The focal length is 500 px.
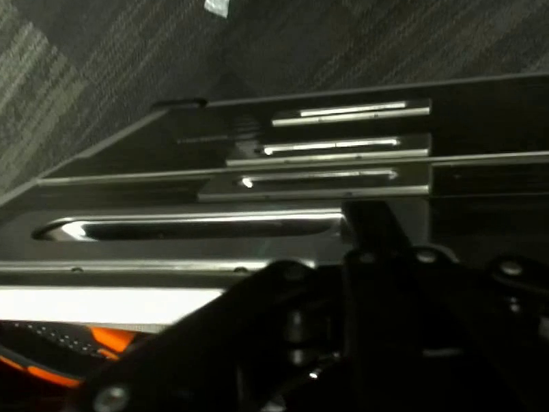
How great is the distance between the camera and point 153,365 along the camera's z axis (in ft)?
0.275

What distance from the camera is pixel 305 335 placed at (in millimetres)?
118

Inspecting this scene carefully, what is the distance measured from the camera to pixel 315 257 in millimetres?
168

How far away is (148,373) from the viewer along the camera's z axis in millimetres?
82

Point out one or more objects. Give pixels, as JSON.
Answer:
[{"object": "handle", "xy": [181, 251]}]

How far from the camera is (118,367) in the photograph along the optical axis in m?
0.083

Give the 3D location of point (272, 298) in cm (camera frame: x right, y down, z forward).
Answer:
(0.0, 2.0, 10.6)

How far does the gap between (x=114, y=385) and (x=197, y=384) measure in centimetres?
1.3

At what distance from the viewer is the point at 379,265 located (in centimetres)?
12.1

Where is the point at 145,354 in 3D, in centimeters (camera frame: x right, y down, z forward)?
(-2.2, 2.6, 8.7)

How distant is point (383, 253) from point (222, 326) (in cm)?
5.3

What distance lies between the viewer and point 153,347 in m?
0.089

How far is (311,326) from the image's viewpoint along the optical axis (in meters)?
0.117

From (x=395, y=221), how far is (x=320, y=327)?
52 mm
